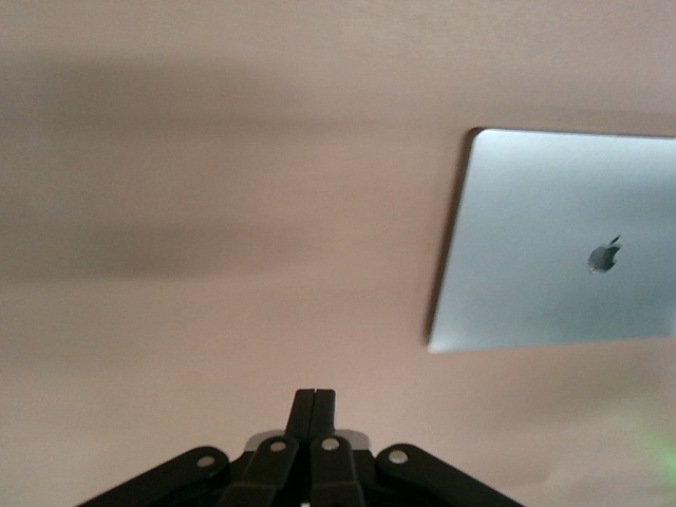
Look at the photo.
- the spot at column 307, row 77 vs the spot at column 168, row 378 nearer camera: the spot at column 307, row 77
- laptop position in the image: column 559, row 243
